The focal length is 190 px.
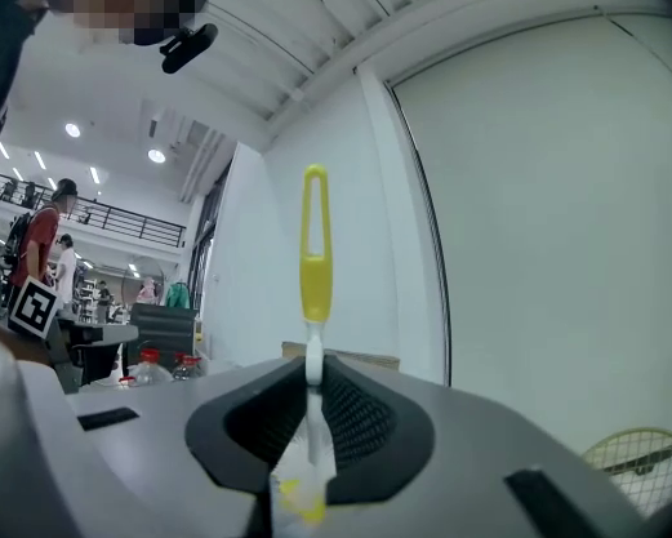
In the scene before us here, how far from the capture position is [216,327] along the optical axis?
5.512 ft

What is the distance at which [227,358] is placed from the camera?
140.3 cm

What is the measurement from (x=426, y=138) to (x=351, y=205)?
1.791 ft

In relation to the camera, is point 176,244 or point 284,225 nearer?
point 284,225

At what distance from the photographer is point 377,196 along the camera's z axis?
0.74 meters

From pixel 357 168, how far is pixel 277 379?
926 mm

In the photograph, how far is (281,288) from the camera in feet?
3.45

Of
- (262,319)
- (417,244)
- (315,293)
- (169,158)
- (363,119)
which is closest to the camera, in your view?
(315,293)

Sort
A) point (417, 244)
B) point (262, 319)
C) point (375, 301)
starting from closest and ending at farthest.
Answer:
point (417, 244) → point (375, 301) → point (262, 319)

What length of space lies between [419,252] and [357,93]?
108.5cm

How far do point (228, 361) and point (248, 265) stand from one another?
0.75 meters

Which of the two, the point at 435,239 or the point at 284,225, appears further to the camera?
the point at 284,225

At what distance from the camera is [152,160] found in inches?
136.55

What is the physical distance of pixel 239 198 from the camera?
6.239 feet

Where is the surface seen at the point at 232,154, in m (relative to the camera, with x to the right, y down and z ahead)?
(-2.368, -2.681, 3.733)

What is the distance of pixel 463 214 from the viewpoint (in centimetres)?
68.9

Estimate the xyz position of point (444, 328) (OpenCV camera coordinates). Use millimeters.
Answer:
(395, 216, 652)

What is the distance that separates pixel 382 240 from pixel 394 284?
167 mm

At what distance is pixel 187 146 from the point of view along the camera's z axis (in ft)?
11.66

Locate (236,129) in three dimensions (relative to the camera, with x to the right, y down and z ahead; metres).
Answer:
(-0.867, -1.246, 1.364)

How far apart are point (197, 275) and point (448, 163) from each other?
4.83m

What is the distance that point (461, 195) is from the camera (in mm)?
701

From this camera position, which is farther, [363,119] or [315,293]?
[363,119]
